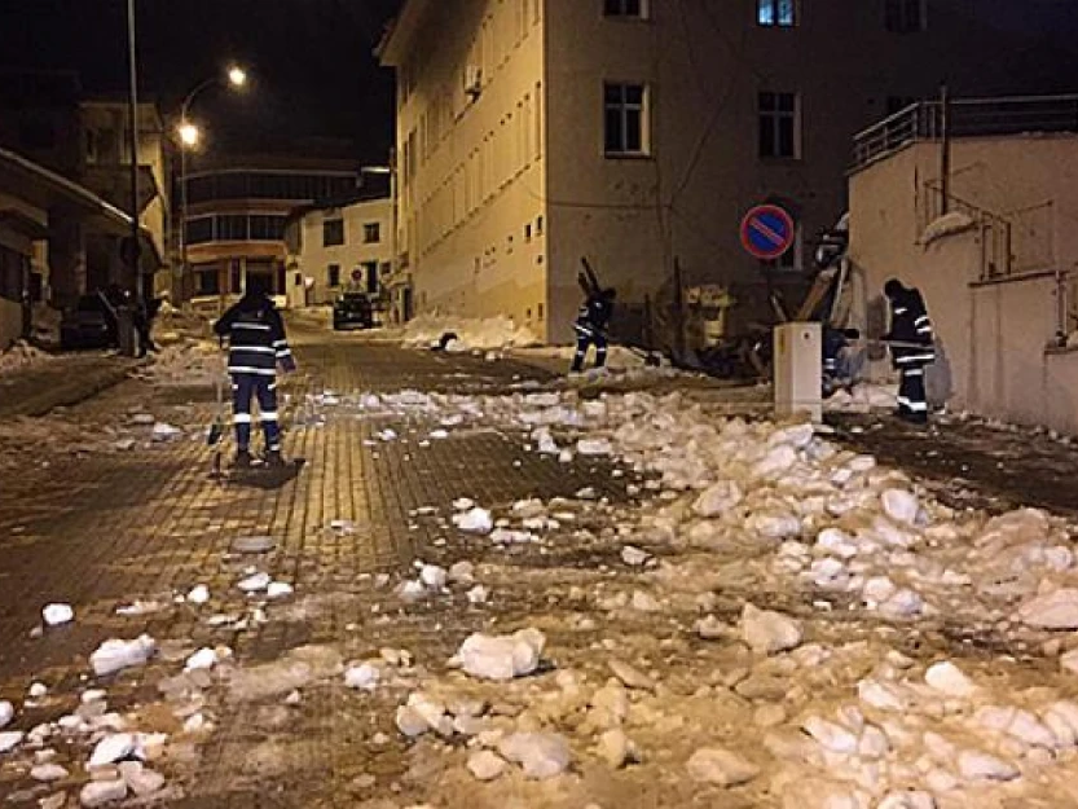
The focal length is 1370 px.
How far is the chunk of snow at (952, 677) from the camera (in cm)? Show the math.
Opposite edges: (927, 668), (973, 691)
Physical span: about 21.1 cm
Apparent span = sqrt((973 - 927)^2 + (691 - 668)^2) = 51 px
Depth = focal length * physical span / apparent span = 1370 * 21.1 / 51 = 566.8 cm
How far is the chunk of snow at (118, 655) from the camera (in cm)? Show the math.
Opposite edges: (89, 663), (156, 643)
Physical span: about 32.8 cm
Apparent span = sqrt((156 - 89)^2 + (663 - 643)^2) = 70 px
Depth = focal length * physical span / apparent span = 1370 * 32.8 / 70 = 641.9 cm
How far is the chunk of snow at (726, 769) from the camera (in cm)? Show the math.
Opposite edges: (687, 759), (757, 773)
Physical span: about 25.0 cm
Apparent span = sqrt((757 - 687)^2 + (773 - 759)^2) = 71 px
Depth = focal length * physical span / apparent span = 1370 * 25.0 / 71 = 482.4 cm
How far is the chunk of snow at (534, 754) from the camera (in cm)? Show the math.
Opposite edges: (497, 750), (572, 750)
Physical span: about 26.7 cm
Apparent span = 572 - 497 = 75 px
Depth = focal length * physical span / apparent span = 1370 * 26.7 / 75 = 487.7 cm
